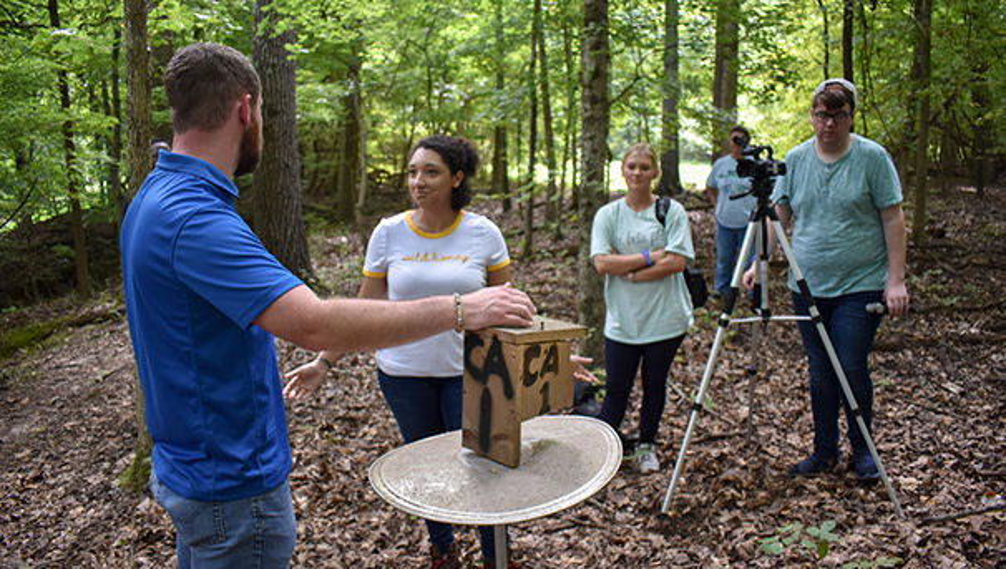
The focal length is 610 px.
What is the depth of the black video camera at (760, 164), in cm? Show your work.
Endpoints: (737, 165), (785, 165)
True size ≈ 28.2 cm
Size in the image = 785 − 737 = 48 px
Distance from the camera = focal length × true size / size in the image = 610 × 28.2 / 48 = 358.4 cm
